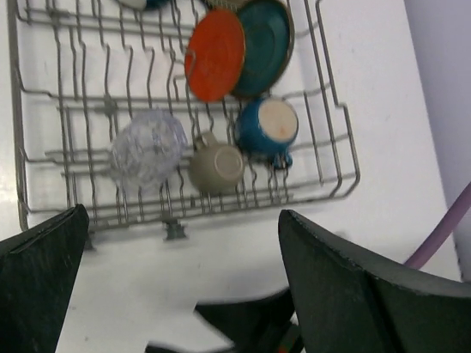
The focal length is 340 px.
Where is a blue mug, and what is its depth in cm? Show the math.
Location: (268, 124)
Edges: (260, 159), (272, 97)
Span in the image = √((272 − 260)² + (159 − 97)²) = 63 px
Real span ≈ 8.6 cm
Distance from the camera = focal length × real span ÷ span in the image = 340 × 8.6 ÷ 63 = 46.4 cm
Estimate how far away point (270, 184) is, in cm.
51.4
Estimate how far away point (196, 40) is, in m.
0.472
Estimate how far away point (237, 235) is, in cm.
48.4
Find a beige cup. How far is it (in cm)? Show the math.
Location: (216, 166)
Edges: (192, 159), (243, 170)
Span in the image = √((243 − 192)² + (170 − 159)²) = 52 px
Real span ≈ 6.8 cm
Distance from the camera = focal length × real span ÷ span in the image = 340 × 6.8 ÷ 52 = 44.5 cm
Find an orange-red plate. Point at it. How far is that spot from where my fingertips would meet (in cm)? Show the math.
Where the fingertips would meet: pixel (181, 214), depth ≈ 14.9 cm
Orange-red plate: pixel (214, 57), depth ≈ 44.3 cm
Forward = object depth − fingertip depth = 44.3 − 14.9 = 29.4 cm
Right of the fingertips ≈ 3.2 cm
Down from the fingertips ≈ -17.3 cm
Total distance = √(forward² + right² + down²) = √(29.4² + 3.2² + (-17.3)²) = 34.3 cm
